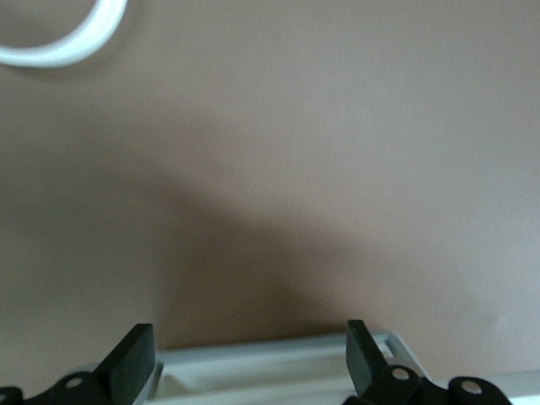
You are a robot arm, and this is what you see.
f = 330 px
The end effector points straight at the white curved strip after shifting 12cm to the left and 19cm up.
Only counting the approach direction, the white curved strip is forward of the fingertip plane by 10cm.
